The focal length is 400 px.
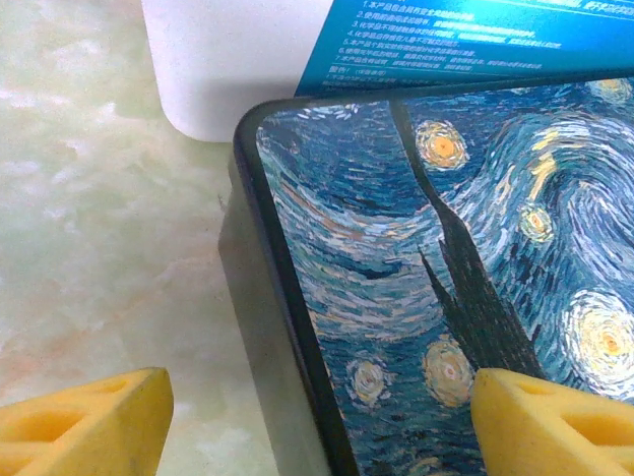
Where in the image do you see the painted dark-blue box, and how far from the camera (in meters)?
(448, 250), 0.109 meters

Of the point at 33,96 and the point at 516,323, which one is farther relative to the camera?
the point at 33,96

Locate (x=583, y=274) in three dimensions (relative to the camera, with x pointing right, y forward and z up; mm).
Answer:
(81, 120, -11)

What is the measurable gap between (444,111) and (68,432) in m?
0.123

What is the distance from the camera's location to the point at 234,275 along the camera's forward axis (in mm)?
163

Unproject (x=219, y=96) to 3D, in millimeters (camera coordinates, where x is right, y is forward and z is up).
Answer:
(-36, 149, 53)

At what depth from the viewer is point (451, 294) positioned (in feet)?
0.344

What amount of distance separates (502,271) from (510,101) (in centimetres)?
6.2

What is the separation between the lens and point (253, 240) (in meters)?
0.102

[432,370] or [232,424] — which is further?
[232,424]

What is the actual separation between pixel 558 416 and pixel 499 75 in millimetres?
146

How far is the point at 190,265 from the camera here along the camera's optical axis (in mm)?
168

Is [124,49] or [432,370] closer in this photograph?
[432,370]

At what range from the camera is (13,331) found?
0.142 metres

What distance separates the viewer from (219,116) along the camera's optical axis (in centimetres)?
16.4

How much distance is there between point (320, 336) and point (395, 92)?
0.077 metres

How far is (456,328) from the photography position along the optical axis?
10.2 centimetres

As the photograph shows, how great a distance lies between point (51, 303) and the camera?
0.148 metres
